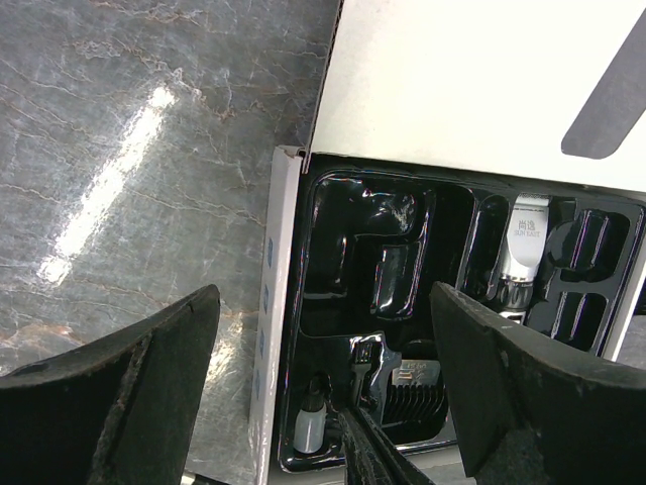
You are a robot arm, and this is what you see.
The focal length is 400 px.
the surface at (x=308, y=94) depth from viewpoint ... 240 mm.
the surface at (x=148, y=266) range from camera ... 241 mm.
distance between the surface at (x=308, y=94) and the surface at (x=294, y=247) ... 98 mm.
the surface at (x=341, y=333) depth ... 236 mm.
